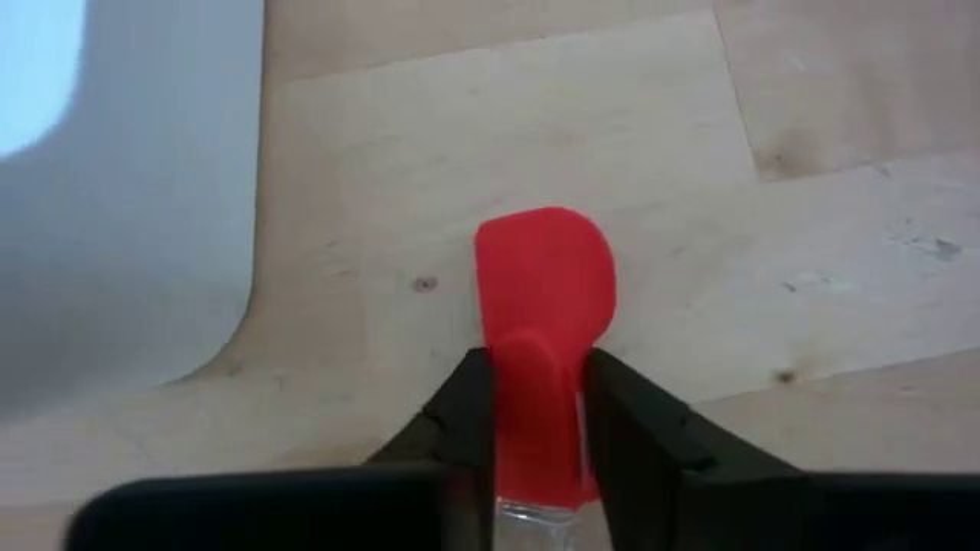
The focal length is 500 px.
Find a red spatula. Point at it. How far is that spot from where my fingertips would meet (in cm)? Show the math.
Where the fingertips would meet: at (540, 367), depth ≈ 11.0 cm
Red spatula: at (545, 273), depth ≈ 9.8 cm
Forward = object depth − fingertip depth = 9.8 − 11.0 = -1.2 cm
Right of the fingertips ≈ 0.0 cm
Down from the fingertips ≈ -2.1 cm
Straight-line distance = √(forward² + right² + down²) = √((-1.2)² + 0.0² + (-2.1)²) = 2.4 cm
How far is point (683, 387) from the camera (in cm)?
10.1
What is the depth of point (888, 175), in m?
0.105
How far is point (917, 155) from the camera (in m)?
0.105
